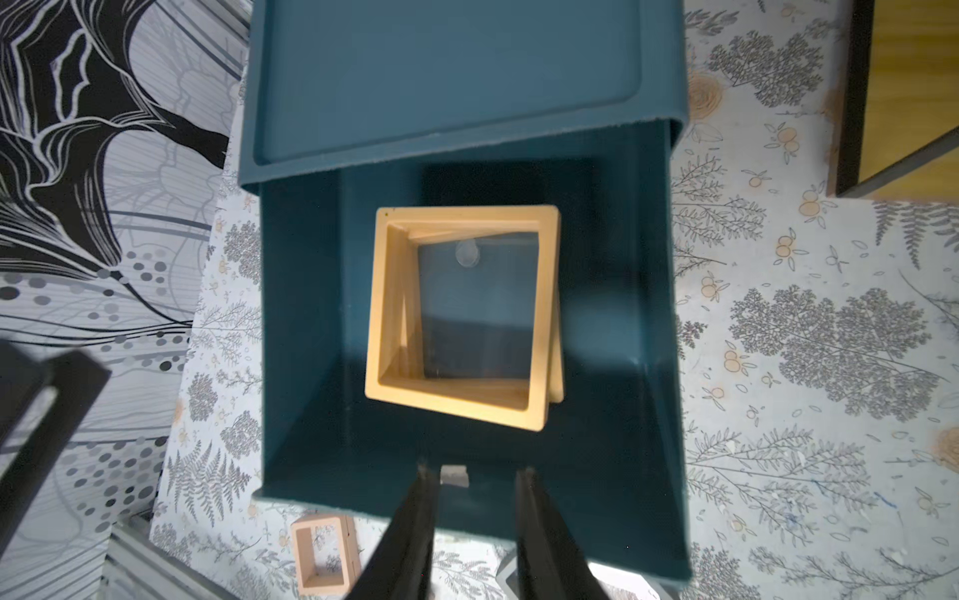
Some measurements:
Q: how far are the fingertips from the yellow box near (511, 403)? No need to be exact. 6cm
